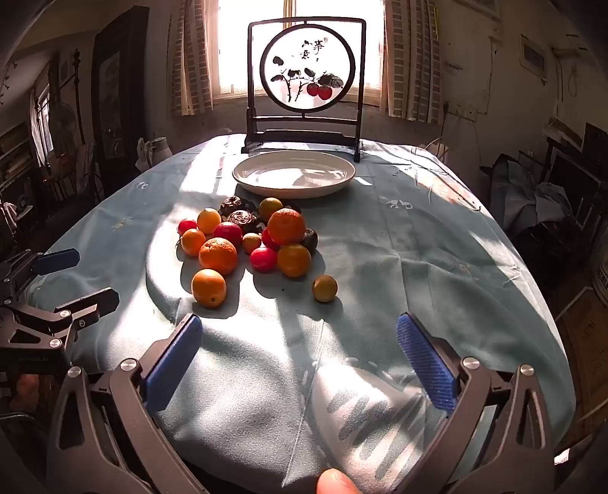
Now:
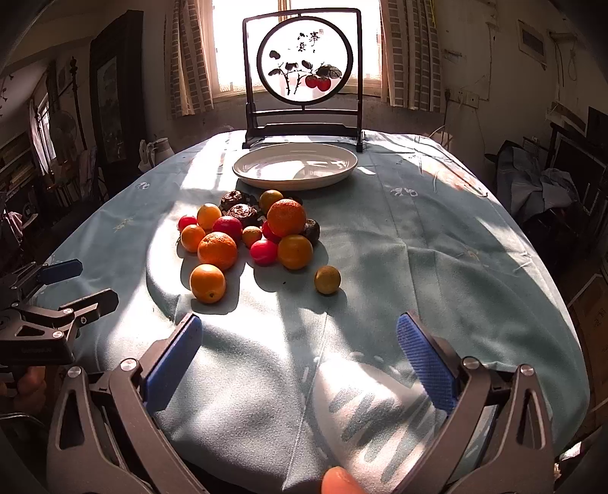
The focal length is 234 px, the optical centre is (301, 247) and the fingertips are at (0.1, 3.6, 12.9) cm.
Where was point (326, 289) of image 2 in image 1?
[323, 297]
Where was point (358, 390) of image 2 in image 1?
[354, 392]
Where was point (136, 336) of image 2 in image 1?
[138, 338]
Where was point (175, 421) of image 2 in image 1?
[178, 421]
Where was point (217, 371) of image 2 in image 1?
[219, 373]
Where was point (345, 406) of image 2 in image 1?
[342, 407]
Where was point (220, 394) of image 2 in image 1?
[223, 395]
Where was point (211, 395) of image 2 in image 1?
[214, 396]
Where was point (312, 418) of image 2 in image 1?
[311, 418]
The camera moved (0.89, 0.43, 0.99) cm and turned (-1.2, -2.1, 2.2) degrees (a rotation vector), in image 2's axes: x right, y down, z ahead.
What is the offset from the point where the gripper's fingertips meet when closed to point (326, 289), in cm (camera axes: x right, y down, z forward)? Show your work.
In image 1: (323, 297)
Lens distortion: small
With the camera's turn undone = (323, 297) rotated by (1.2, 2.1, -2.2) degrees = (333, 291)
Shift in x = 333 - 326 = 7 px, too small to triangulate
Estimated depth ≈ 22.1 cm
Right of the camera = (x - centre x) × depth / focal length = (326 - 301) × 22.1 / 234 = 2.4 cm
Down from the camera = (y - centre y) × depth / focal length = (289 - 247) × 22.1 / 234 = 4.0 cm
Offset = (right, down, depth) - fingertips = (2.4, 4.0, 22.1) - (0.1, 3.6, 12.9) = (2.3, 0.4, 9.2) cm
Between the fingers? no
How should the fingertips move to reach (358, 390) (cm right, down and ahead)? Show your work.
In image 1: (354, 392)
Lens distortion: large, but it mostly cancels out here
With the camera's turn undone = (354, 392) rotated by (1.2, 2.1, -2.2) degrees = (368, 384)
Shift in x = 368 - 358 = 10 px
Pixels from centre = 368 - 301 = 67 px
Depth = (focal length × move right - pixels from centre × move ahead) / shift = (234 × 0.89 - 67 × 0.99) / 10 = (208.26 - 66.33) / 10 = 141.93 / 10 = 14.2 cm
Right of the camera ≈ 4.1 cm
Down from the camera ≈ 10.2 cm
Offset = (right, down, depth) - fingertips = (4.1, 10.2, 14.2) - (0.1, 3.6, 12.9) = (4.0, 6.6, 1.3) cm
Between the fingers? no
